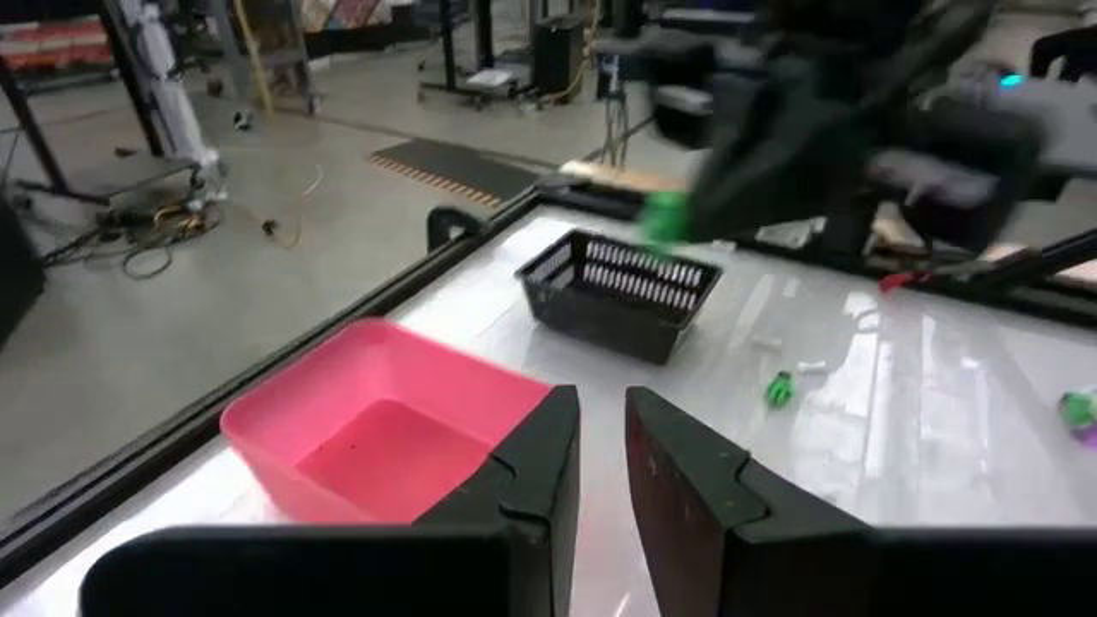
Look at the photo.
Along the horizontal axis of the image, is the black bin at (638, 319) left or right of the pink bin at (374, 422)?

Right.

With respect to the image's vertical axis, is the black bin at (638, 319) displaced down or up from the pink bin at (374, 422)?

Up.

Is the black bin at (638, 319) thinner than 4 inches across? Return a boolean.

False

